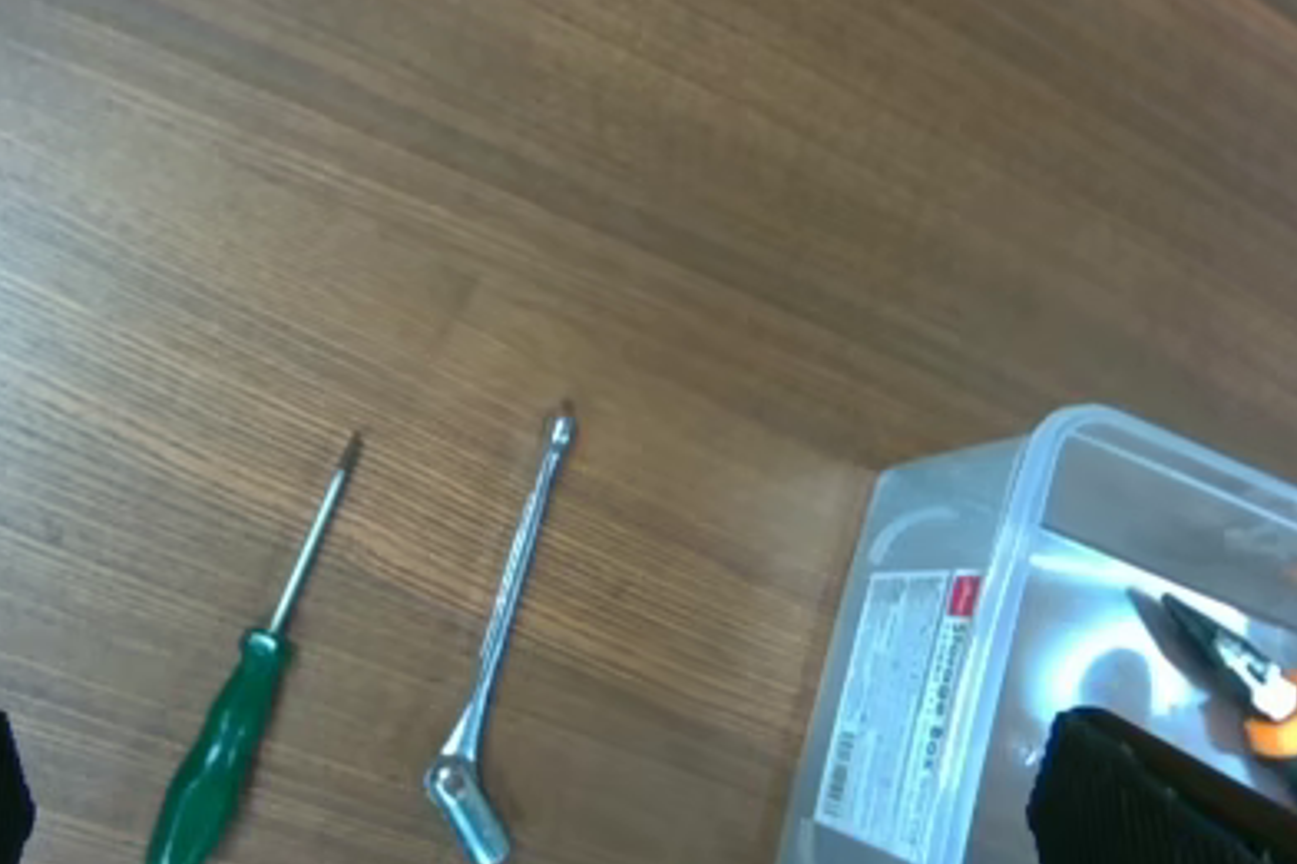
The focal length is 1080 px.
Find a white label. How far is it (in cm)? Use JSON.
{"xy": [901, 673], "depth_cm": 31.4}
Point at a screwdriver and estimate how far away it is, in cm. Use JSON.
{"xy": [210, 779], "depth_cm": 30.6}
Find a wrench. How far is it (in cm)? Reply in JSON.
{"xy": [451, 776], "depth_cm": 32.8}
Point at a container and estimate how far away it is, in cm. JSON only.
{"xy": [928, 736], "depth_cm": 28.8}
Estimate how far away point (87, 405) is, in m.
0.32
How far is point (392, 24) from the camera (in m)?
0.37
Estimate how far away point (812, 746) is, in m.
0.36
